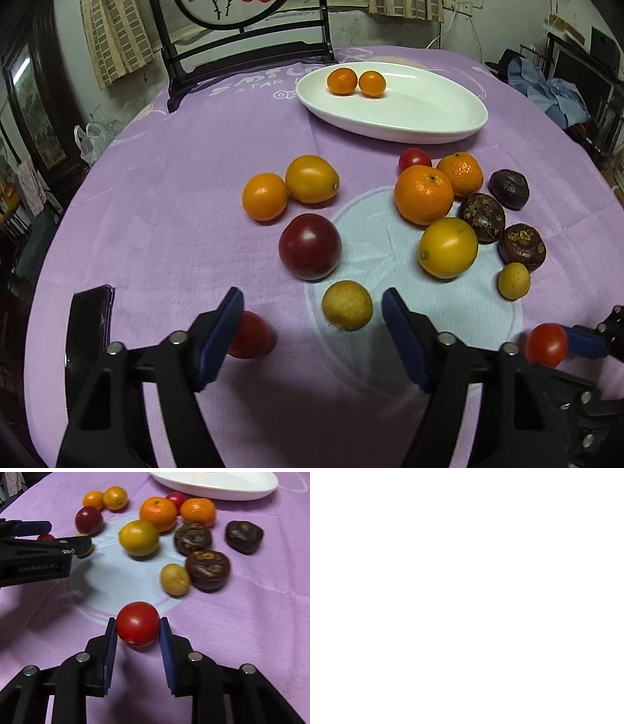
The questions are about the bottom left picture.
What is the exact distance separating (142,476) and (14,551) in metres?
0.31

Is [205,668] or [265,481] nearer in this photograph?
[205,668]

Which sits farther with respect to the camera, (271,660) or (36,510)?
(36,510)

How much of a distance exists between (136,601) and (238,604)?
90 mm

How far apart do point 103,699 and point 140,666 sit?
0.126 ft

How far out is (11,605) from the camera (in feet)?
0.55

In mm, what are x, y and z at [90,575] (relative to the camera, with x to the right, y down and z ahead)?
(-68, -23, 179)

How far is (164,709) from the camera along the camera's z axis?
10.8cm

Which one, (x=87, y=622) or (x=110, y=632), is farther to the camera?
(x=87, y=622)

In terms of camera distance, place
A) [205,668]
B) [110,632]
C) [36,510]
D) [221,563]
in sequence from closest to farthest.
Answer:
1. [205,668]
2. [110,632]
3. [221,563]
4. [36,510]

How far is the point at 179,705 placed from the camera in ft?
0.36

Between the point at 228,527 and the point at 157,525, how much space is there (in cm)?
7.9

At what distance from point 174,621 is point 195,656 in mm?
66

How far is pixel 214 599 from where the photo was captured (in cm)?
15.1

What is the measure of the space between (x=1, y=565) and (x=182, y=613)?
13.6cm

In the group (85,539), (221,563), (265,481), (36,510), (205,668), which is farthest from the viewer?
(36,510)

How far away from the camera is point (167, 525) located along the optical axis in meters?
0.19

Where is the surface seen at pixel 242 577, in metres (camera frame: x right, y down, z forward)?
(0.085, -0.018, 0.158)

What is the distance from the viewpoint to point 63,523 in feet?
0.80

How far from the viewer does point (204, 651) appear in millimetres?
128

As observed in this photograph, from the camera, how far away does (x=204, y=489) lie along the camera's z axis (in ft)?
0.65

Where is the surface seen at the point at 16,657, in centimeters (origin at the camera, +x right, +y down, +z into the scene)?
(-13.4, 6.4, 13.3)

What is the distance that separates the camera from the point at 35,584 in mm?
181
